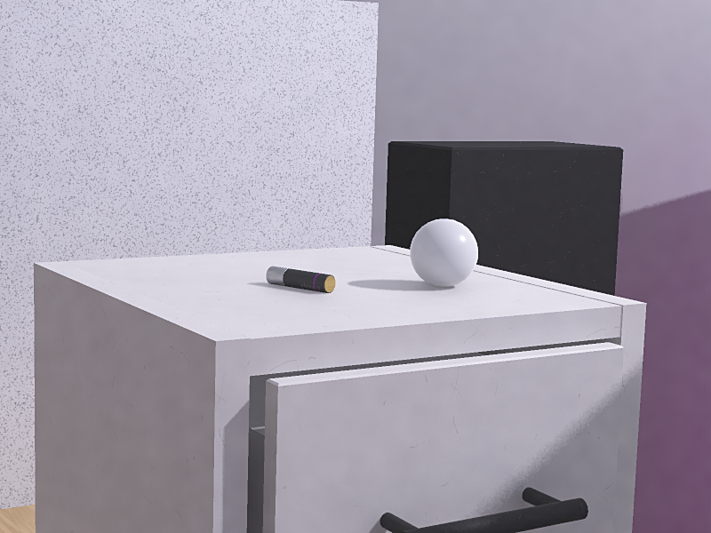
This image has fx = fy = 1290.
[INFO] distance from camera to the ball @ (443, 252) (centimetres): 73.2
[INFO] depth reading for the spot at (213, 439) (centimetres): 58.5
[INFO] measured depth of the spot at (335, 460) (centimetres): 60.7
